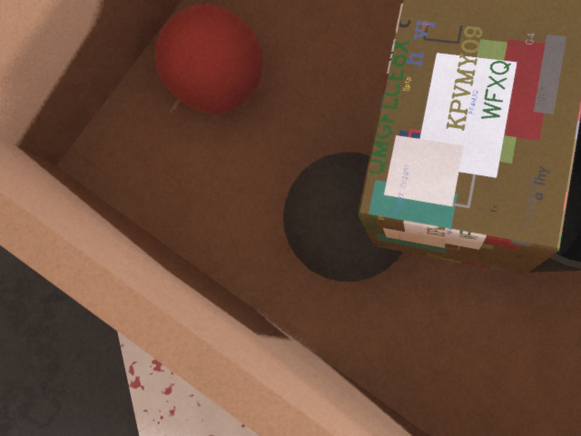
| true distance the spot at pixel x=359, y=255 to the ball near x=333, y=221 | 22mm. |
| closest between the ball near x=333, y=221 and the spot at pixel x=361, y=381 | The ball near x=333, y=221. |
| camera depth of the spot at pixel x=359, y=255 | 325mm. |
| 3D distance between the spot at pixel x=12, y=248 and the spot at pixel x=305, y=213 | 178mm. |
